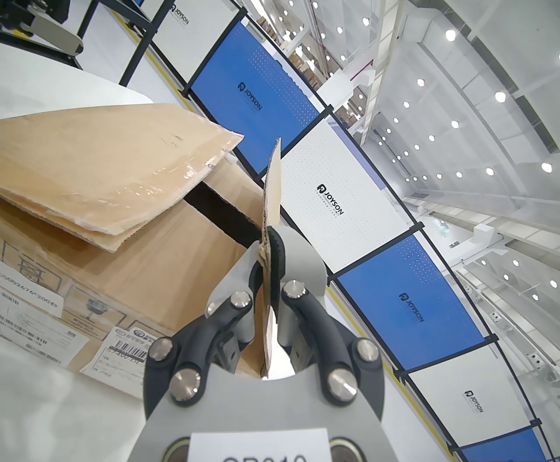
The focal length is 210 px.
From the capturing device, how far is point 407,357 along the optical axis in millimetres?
2447

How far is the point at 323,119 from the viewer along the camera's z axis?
2.29 metres

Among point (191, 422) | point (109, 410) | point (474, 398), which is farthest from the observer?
point (474, 398)

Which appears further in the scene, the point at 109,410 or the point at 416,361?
the point at 416,361

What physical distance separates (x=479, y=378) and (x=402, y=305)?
1211mm

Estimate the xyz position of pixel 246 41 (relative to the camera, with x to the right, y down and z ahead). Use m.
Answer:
(-0.279, -2.161, 2.281)

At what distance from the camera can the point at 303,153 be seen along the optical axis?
246.5 centimetres

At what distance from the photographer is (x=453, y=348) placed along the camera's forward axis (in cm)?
226.8

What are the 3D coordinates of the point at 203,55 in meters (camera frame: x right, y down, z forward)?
(-0.806, -2.095, 2.410)

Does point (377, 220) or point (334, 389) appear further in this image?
point (377, 220)

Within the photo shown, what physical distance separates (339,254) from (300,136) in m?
1.47

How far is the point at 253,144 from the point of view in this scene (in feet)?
8.64

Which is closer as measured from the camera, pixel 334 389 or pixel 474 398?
pixel 334 389

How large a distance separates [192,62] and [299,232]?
2.48 m

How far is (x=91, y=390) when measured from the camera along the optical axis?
0.20m

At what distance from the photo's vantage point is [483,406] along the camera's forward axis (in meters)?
2.17

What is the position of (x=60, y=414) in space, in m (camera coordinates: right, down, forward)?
(-0.185, 0.162, 0.168)

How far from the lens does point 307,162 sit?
247.7 cm

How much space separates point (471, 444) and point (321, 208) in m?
3.44

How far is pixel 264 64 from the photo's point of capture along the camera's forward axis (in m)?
2.29

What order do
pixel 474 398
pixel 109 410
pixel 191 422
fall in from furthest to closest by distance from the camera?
pixel 474 398, pixel 109 410, pixel 191 422

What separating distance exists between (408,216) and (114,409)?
8.719 ft

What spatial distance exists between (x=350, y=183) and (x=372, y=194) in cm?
26.9
